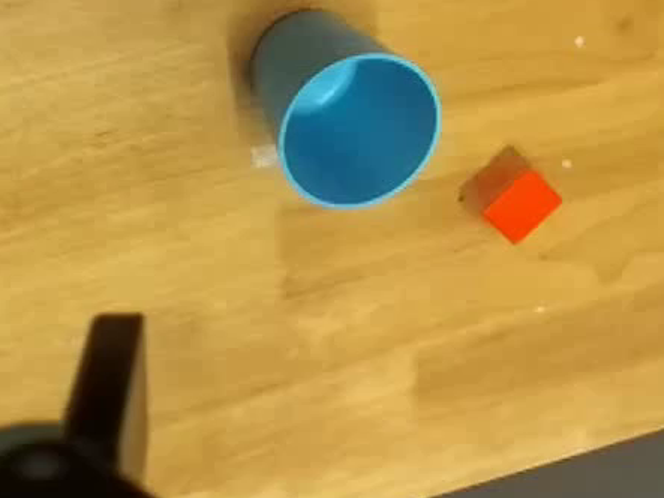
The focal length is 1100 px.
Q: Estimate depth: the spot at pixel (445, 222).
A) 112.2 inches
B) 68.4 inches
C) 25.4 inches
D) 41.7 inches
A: C
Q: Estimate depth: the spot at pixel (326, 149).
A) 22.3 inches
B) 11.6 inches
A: A
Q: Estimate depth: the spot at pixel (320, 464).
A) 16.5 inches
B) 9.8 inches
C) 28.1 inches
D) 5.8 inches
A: C
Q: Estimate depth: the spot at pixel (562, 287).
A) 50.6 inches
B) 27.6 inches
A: B
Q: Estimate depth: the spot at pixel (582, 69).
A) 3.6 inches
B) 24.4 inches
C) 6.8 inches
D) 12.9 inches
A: B
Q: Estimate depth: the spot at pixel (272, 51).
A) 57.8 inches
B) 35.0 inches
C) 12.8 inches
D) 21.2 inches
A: D
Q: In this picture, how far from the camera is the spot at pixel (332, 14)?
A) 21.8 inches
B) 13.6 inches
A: A
